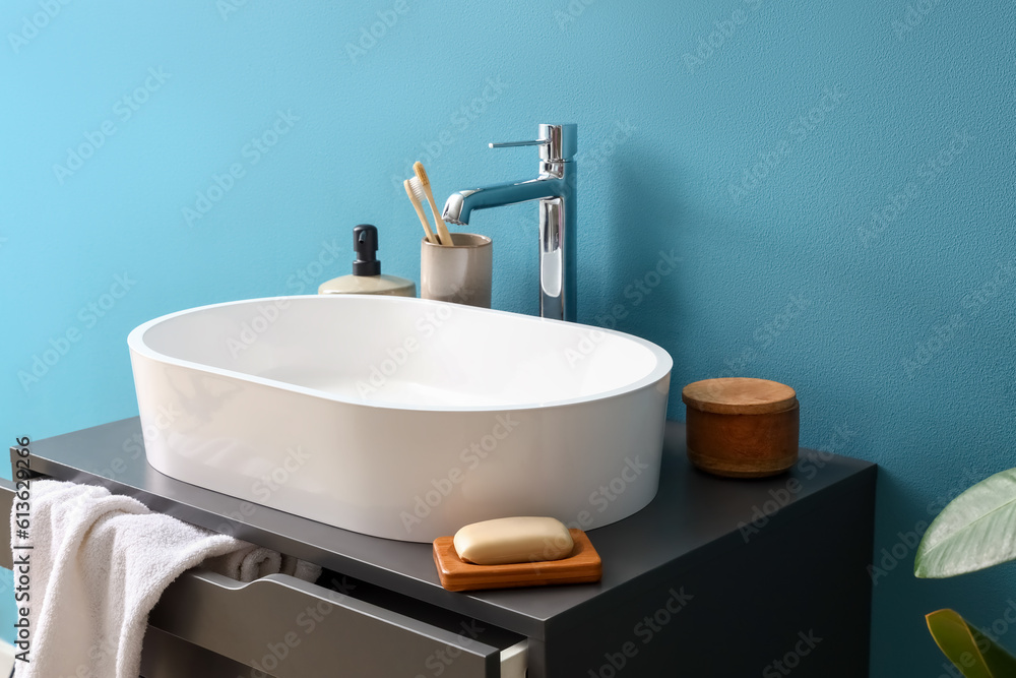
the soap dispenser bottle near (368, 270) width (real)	0.08 m.
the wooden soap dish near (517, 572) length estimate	0.12 m.
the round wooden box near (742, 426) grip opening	0.09 m.
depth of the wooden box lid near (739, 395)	1.31 m.
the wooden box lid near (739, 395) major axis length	0.10 m.
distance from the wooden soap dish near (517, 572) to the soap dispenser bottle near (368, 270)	0.58 m.
